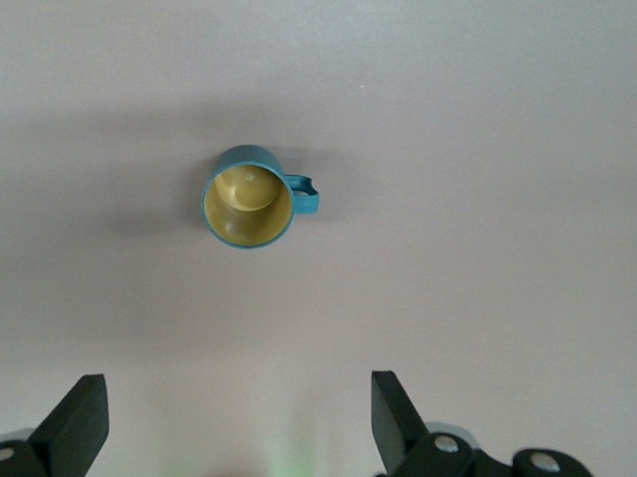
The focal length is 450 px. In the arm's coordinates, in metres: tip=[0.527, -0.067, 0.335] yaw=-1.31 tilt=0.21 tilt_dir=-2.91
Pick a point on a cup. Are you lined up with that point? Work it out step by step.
Cup: at (251, 200)
Spot straight below the gripper: (257, 174)
Error right in the picture ~ -0.007 m
Error up in the picture ~ -0.029 m
Picture right, in the arm's axes = (cos(yaw), sin(yaw)) = (cos(-1.31), sin(-1.31)) = (0.258, -0.966)
Picture up, in the arm's axes = (-sin(yaw), cos(yaw)) = (0.966, 0.258)
Move = error right * picture right + error up * picture up = -0.007 * (0.258, -0.966) + (-0.029) * (0.966, 0.258) = (-0.030, -0.001) m
Goal = tip + move = (0.527, -0.067) + (-0.030, -0.001) = (0.497, -0.068) m
Length of the move = sqrt((-0.030)**2 + (-0.001)**2) = 0.030 m
Lined up (within 0.02 m)? 0.030 >= 0.02, so no
